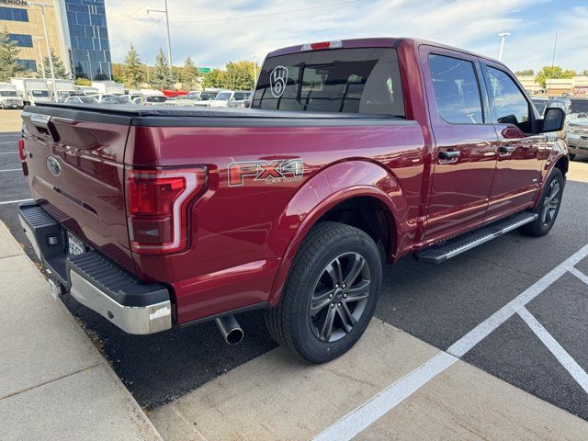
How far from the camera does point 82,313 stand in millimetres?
3207

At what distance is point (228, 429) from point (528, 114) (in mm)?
4185

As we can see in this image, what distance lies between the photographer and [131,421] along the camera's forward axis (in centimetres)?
211

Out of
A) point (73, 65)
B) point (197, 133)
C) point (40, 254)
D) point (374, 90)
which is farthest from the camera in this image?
point (73, 65)

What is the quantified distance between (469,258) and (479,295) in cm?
98

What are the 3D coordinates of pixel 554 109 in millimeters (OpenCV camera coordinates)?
(2616, -1112, 4309)

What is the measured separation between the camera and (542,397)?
8.03 ft

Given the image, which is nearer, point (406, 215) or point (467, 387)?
point (467, 387)

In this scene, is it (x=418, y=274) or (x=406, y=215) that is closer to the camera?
(x=406, y=215)

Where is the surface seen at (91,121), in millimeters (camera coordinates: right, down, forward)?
(-953, -465, 2018)

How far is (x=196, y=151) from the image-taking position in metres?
1.79

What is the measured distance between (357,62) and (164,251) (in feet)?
7.47

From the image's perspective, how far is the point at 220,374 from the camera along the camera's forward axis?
2588 millimetres

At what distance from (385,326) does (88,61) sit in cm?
9102

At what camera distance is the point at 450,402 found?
2375 mm

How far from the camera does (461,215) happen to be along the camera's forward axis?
3.57 metres

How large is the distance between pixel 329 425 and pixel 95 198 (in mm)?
1628

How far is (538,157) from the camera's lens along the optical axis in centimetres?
454

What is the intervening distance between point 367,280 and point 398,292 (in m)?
1.08

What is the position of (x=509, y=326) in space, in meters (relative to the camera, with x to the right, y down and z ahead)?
(1.61, 0.79, 3.21)

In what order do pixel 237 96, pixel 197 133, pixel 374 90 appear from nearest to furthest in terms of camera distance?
pixel 197 133 → pixel 374 90 → pixel 237 96

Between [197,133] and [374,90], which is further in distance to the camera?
[374,90]

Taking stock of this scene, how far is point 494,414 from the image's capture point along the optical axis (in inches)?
90.1
